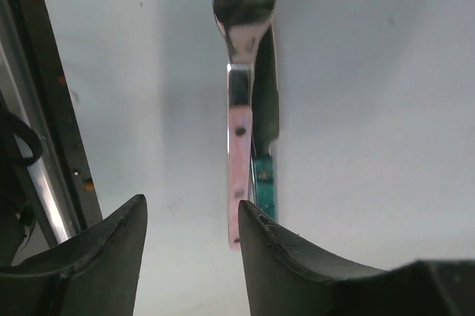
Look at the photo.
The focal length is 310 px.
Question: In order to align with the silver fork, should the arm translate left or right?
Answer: right

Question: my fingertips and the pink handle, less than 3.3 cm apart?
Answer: no

